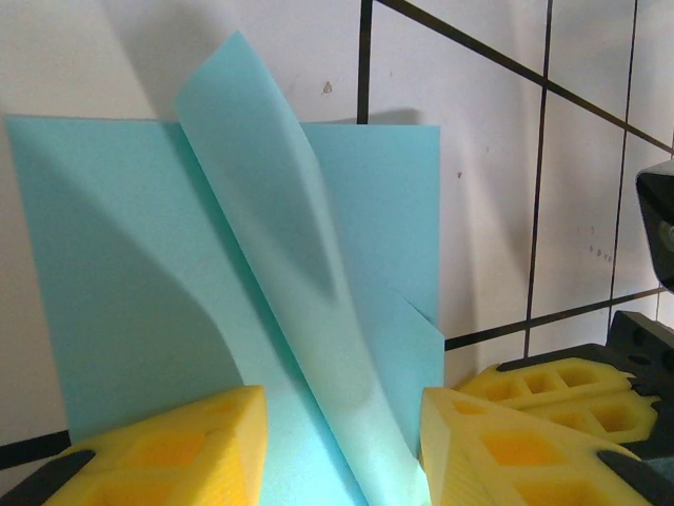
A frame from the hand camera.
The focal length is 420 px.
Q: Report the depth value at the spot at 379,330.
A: 11.9 cm
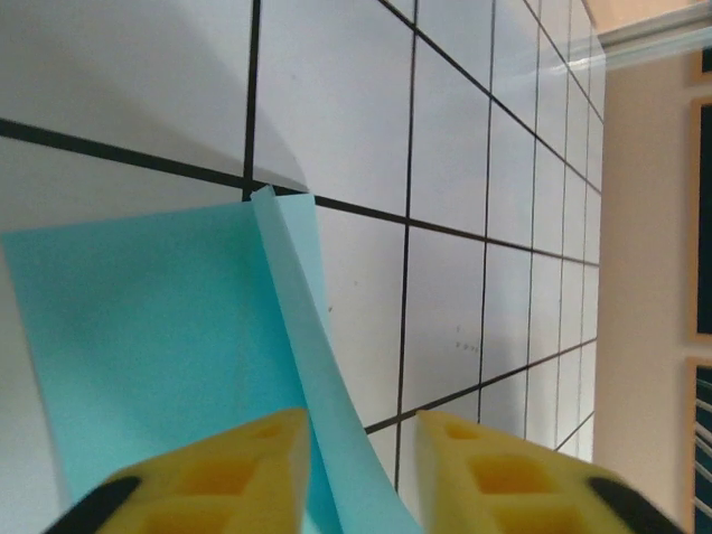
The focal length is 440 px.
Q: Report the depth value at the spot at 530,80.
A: 37.0 cm
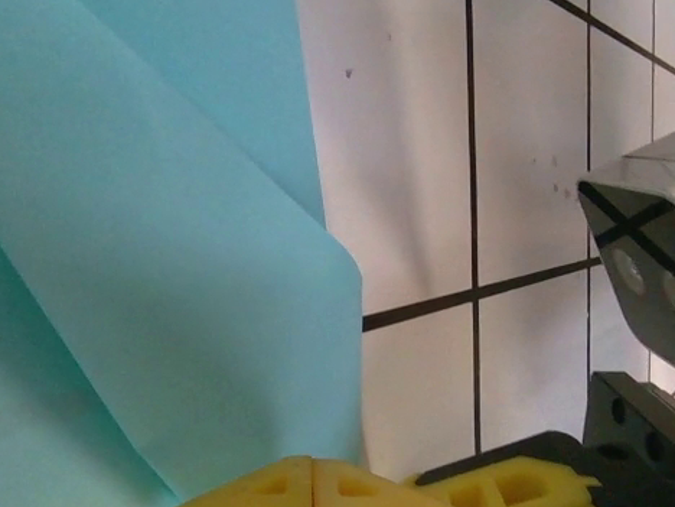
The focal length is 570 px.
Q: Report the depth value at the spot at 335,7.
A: 12.6 cm
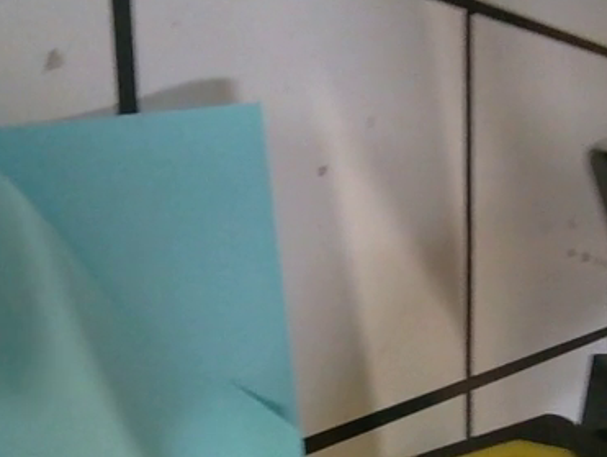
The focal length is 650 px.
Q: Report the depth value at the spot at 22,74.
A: 9.3 cm
